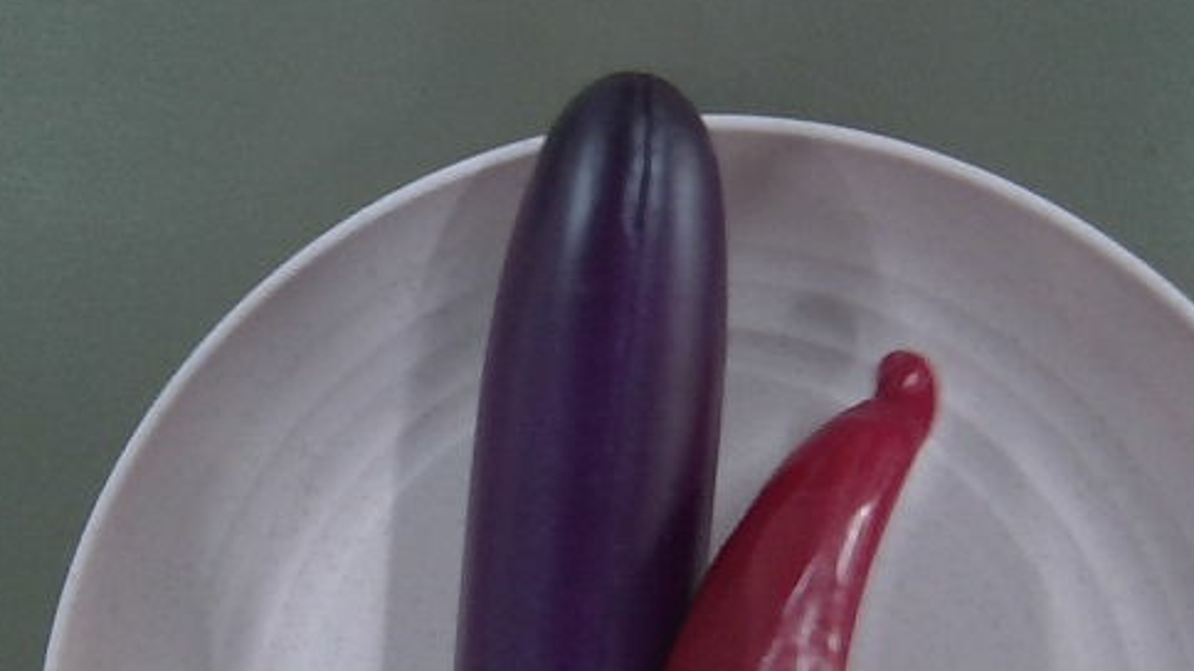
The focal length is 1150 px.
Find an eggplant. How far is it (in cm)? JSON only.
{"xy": [598, 420], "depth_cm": 17.7}
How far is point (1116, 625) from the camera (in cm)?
19.5
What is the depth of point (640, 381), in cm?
17.7
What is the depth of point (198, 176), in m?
0.237
